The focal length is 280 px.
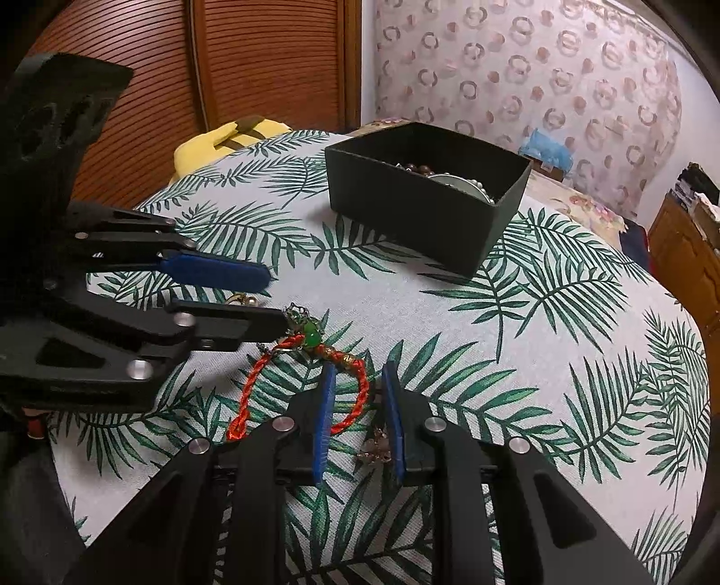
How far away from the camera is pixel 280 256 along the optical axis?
18.8 cm

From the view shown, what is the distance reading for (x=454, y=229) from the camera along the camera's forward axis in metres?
0.15

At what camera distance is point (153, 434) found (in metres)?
0.10

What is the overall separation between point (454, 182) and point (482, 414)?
177 mm

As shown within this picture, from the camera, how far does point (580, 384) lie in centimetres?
11.8

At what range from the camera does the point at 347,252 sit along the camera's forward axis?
18.8 centimetres

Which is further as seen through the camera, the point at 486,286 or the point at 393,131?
the point at 393,131

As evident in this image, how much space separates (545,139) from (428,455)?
2.10 m

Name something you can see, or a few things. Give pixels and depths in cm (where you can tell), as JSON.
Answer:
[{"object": "small brownish trinket", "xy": [376, 448], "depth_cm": 10.6}, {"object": "red braided cord bracelet", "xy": [297, 383]}, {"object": "yellow plush", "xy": [225, 140], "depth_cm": 57.1}, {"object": "green bead", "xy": [312, 335], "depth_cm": 13.2}]

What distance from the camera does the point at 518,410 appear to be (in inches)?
4.50

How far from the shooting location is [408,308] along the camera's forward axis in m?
0.16

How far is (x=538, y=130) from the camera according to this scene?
131.6 cm

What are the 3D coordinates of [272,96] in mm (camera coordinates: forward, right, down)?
(796, -326, -785)

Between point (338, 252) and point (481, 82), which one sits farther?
point (481, 82)

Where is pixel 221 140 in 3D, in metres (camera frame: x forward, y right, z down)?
(0.558, -0.349, -0.417)

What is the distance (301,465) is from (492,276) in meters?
0.16

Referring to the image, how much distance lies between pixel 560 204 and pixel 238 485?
1.22m

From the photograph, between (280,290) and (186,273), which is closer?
(186,273)
